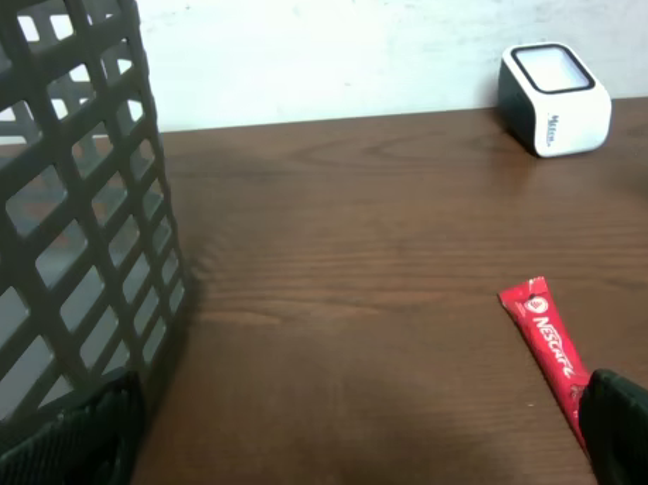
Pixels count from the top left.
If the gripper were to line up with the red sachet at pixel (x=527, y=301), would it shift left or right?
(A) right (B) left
(A) right
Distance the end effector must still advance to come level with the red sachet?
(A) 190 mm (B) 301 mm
(A) 190 mm
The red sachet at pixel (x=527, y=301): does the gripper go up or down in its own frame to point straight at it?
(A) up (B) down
(B) down
